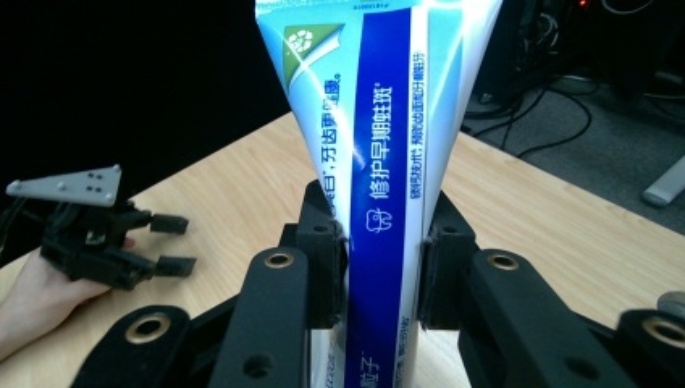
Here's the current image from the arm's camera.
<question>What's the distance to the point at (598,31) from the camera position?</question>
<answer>55.0 inches</answer>
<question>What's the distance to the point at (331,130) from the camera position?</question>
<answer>3.3 inches</answer>
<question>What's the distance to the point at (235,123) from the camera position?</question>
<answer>32.1 inches</answer>
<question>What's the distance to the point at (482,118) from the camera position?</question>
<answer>60.6 inches</answer>
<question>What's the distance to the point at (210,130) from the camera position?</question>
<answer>30.9 inches</answer>
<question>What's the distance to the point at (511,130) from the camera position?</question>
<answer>58.0 inches</answer>
